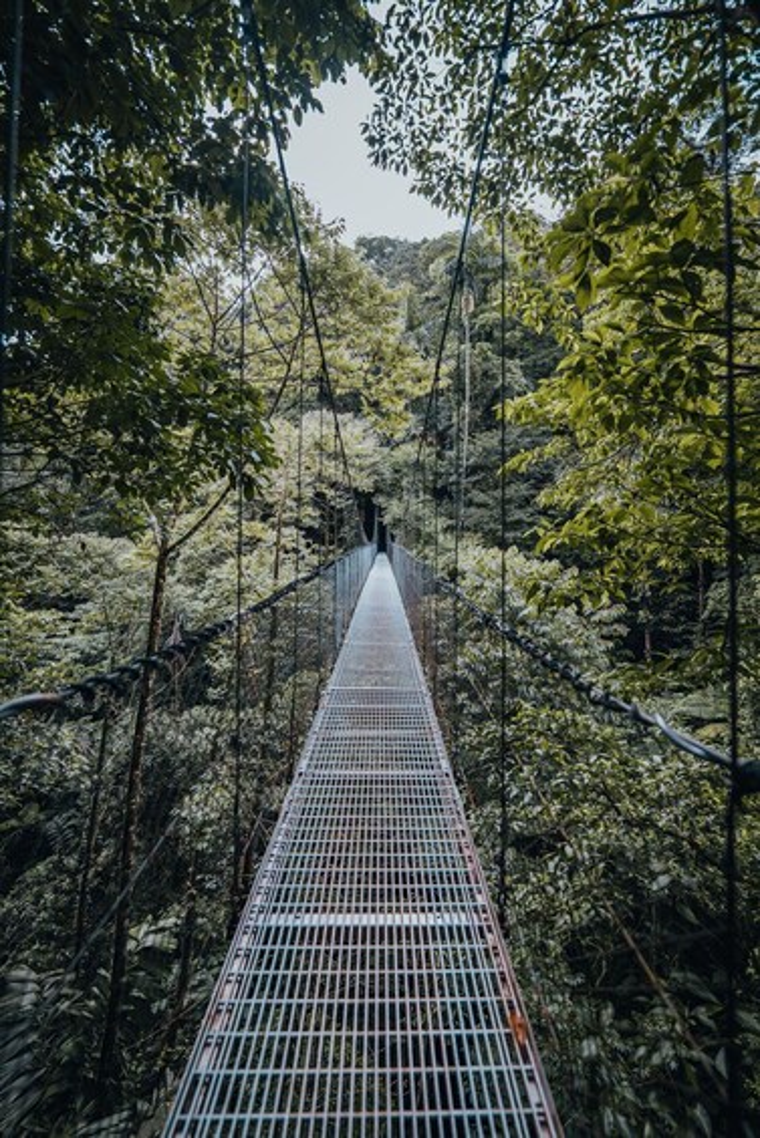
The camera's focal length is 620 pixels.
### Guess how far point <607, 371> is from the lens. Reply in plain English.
It's about 237cm away.

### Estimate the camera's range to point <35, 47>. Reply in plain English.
Approximately 244cm.

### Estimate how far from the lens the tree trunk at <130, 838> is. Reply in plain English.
I'd say 422cm.

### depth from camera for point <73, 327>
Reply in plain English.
Looks like 287cm.

